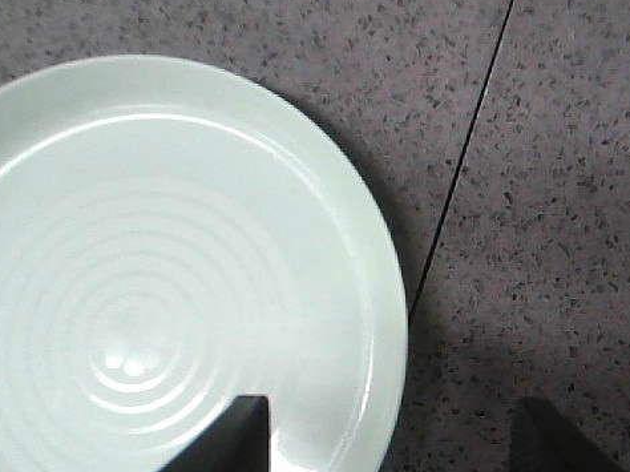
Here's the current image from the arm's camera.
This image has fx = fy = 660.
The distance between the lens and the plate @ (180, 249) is 22 cm.
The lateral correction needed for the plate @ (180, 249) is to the left.
